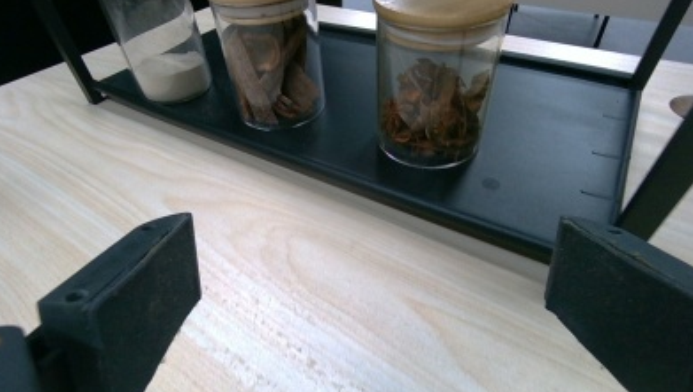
Query: Distance of pixel x=243, y=93 from the lens?
Result: 25.6 cm.
Query: What's nearer the camera in this picture, pixel x=536, y=334 or pixel x=463, y=201?
Result: Pixel x=536, y=334.
Query: What's the as-the-crow-flies distance from pixel x=243, y=93 to pixel x=536, y=334?
Result: 21.6 cm.
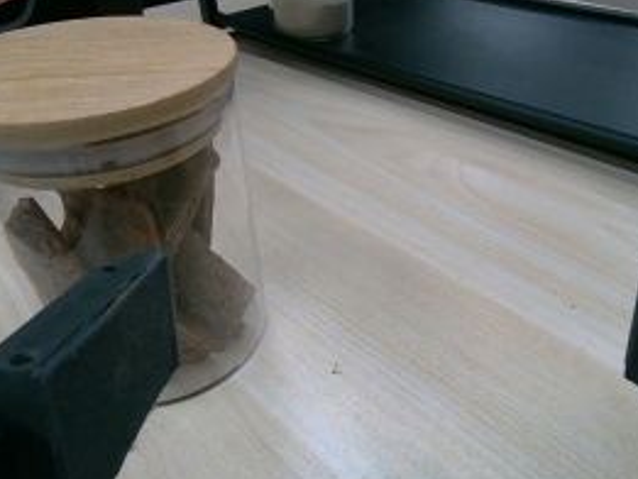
Query: Distance of pixel x=397, y=113 from the lens?
Result: 29.7 cm.
Query: What's nearer the camera in this picture, pixel x=23, y=306 or pixel x=326, y=384?
Result: Pixel x=326, y=384.
Query: What's the as-the-crow-flies distance from pixel x=326, y=384 to pixel x=223, y=348?
Result: 3.1 cm.
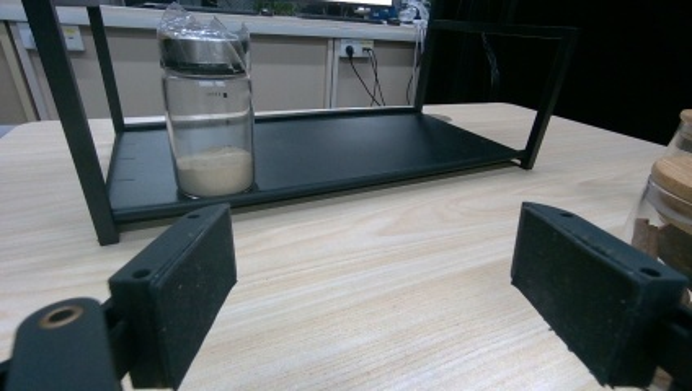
Query: Distance of pixel x=405, y=74 from the lens?
Result: 185.2 cm.
Query: What's nearer the camera in this picture, pixel x=338, y=75 or pixel x=278, y=210?
Result: Pixel x=278, y=210.
Query: What's the as-the-crow-flies distance from pixel x=338, y=75 to pixel x=568, y=285?
Result: 176.3 cm.
